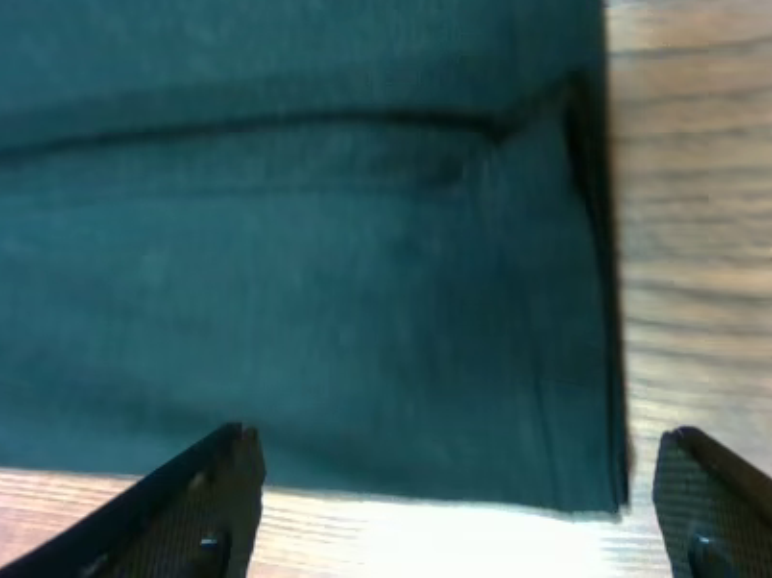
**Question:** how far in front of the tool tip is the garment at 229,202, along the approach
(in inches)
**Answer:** ~3.2 inches

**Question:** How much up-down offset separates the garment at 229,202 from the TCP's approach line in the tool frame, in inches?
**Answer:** up 0.3 inches

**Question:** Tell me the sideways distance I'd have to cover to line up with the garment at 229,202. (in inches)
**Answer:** left 2.4 inches

